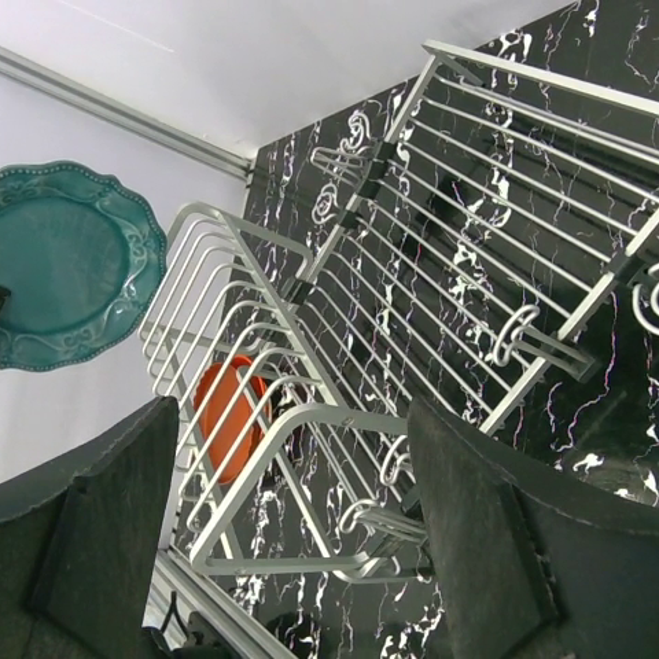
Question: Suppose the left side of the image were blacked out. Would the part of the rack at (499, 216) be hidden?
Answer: no

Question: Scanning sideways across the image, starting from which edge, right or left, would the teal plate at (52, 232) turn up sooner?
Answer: left

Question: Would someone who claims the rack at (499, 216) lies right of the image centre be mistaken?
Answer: no

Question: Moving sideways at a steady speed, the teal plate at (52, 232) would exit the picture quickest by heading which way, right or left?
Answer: left

